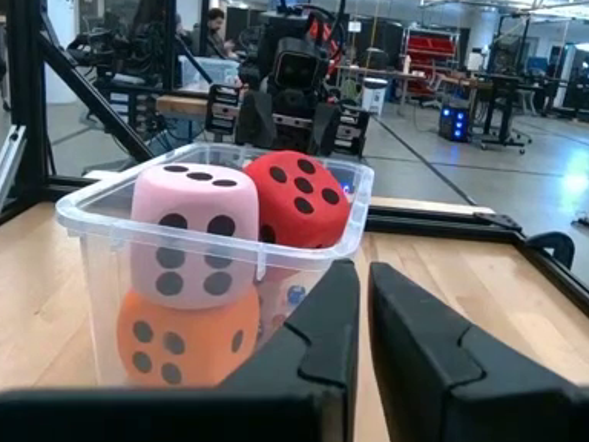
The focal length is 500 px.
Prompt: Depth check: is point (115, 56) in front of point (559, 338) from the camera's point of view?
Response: no

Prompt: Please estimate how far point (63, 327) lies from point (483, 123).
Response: approx. 612.7 cm

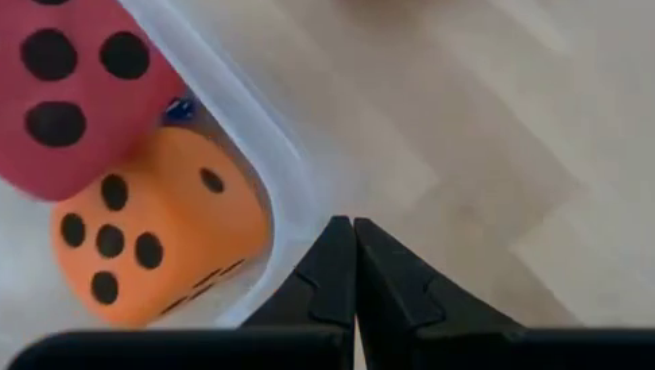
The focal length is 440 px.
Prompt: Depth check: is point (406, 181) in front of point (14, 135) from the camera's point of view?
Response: no

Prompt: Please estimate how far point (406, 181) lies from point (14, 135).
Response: approx. 18.6 cm

